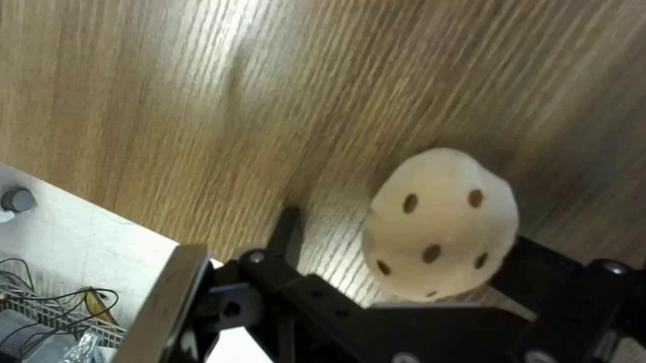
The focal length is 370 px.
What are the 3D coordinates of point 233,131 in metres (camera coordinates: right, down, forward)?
(-0.035, -0.020, 0.144)

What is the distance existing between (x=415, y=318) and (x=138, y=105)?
12.7 centimetres

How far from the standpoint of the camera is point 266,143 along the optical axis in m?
0.144

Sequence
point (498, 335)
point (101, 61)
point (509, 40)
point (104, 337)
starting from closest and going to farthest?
point (498, 335) → point (509, 40) → point (101, 61) → point (104, 337)

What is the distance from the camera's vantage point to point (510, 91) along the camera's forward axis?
0.121 meters

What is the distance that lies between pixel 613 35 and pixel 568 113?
0.025 meters

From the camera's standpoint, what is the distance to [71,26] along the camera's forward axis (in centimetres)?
13.6

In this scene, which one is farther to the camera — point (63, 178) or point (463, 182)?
point (63, 178)

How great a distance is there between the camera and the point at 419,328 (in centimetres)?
8.6

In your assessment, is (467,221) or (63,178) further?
(63,178)

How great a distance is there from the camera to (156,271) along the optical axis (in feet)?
3.634

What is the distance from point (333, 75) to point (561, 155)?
0.270 ft

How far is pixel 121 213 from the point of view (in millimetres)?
172

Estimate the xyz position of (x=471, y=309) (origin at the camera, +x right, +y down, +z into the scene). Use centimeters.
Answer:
(3.8, 3.3, 9.5)

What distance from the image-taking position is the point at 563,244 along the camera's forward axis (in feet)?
0.460

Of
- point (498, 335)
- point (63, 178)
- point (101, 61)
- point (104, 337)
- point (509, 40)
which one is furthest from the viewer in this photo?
point (104, 337)

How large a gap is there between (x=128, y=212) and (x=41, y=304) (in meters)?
1.249

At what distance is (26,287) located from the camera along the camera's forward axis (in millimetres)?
1204

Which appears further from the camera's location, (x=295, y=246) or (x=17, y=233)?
(x=17, y=233)

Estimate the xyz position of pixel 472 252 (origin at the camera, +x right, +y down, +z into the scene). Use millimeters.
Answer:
(49, 23, 121)

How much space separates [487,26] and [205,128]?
4.14 inches

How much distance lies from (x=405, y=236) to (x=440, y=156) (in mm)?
30

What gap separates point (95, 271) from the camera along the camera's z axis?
45.31 inches
